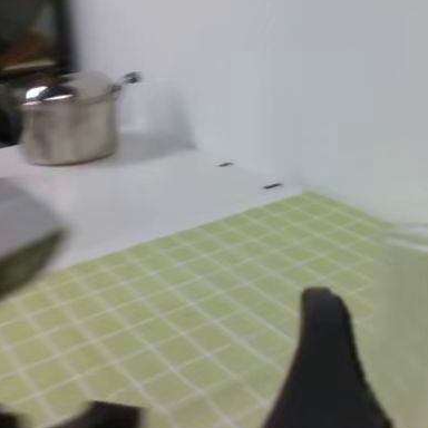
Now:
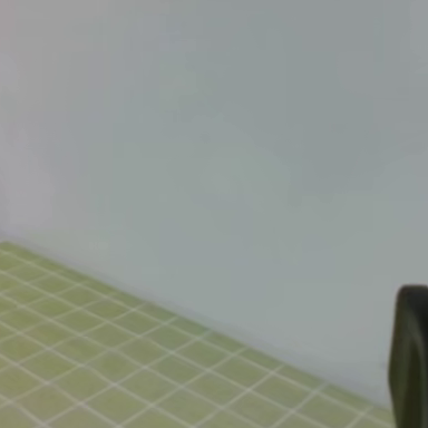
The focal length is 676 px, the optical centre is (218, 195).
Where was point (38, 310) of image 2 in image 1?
[357, 250]
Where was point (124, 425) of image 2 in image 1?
out of view
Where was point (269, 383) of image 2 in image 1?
out of view
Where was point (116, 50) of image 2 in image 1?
out of view
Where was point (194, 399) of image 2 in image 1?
out of view
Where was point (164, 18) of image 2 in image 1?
out of view
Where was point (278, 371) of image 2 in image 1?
out of view
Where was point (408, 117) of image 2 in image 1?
out of view
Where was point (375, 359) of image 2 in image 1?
out of view
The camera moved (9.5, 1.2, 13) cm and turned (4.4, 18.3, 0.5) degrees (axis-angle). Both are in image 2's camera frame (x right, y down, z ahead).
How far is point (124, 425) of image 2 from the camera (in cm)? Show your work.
In image 1: out of view, so can't triangulate
Depth by eye ≈ 56.1 cm
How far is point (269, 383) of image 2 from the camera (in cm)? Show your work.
In image 1: out of view, so can't triangulate
Depth by eye ≈ 63.5 cm
